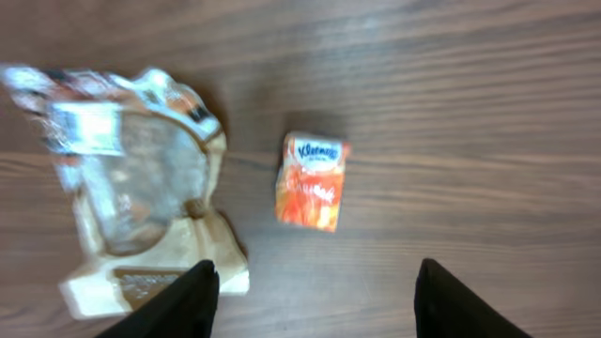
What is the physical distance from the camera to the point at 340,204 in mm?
278

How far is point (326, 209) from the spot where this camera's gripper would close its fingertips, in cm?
14.8

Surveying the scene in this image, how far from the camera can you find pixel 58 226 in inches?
11.10

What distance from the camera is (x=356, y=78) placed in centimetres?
24.6

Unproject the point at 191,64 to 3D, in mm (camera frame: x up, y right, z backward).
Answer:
(84, -88, -242)

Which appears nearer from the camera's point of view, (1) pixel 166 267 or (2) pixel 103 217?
(1) pixel 166 267

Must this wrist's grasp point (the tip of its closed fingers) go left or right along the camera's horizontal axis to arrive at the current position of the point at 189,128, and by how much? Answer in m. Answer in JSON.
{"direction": "left", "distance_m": 0.087}

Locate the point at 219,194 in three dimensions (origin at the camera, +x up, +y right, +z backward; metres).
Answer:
(-0.022, -0.075, -0.275)

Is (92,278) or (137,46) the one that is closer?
(137,46)

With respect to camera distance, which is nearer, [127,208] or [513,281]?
[127,208]

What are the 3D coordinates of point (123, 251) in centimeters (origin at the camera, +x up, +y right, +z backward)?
(-7.0, -15.4, -26.2)

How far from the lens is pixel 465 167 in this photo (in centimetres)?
26.9

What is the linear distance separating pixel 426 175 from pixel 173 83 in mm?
227

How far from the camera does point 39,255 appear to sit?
291mm

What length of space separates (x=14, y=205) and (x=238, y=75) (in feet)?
0.785

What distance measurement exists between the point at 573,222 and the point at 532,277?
0.066 m

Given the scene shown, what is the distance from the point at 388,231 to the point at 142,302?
0.237 m

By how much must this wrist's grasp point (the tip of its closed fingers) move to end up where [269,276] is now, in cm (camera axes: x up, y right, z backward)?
(-7.1, -3.2, -20.5)

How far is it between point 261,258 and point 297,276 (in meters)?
0.040

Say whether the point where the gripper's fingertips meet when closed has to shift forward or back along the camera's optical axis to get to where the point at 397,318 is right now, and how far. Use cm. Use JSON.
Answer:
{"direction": "back", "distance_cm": 2.1}

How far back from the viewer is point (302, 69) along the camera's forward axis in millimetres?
244

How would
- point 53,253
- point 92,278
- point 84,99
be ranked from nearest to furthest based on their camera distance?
point 84,99
point 92,278
point 53,253

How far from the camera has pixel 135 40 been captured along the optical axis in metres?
0.236

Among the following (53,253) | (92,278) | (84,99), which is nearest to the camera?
(84,99)

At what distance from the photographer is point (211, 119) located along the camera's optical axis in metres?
0.239

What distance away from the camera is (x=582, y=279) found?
0.305 metres

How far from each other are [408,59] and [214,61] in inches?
6.10
